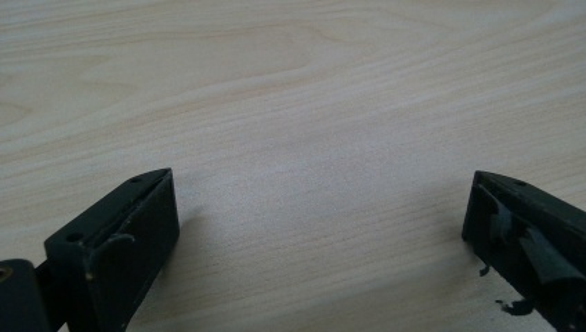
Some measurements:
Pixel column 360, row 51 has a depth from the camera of 5 inches.
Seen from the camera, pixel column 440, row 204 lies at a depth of 4 inches.
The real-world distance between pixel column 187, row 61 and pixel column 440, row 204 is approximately 5 inches.
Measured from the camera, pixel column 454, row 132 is 4 inches away.
